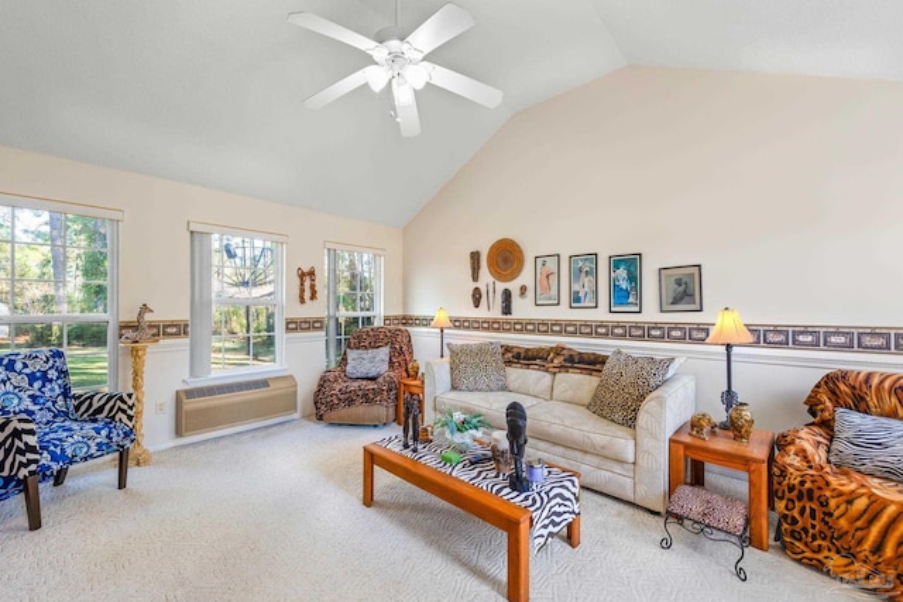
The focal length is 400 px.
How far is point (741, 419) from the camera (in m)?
2.426
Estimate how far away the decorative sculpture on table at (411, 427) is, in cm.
262.1
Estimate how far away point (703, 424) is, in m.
2.559
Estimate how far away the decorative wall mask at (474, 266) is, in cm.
478.9
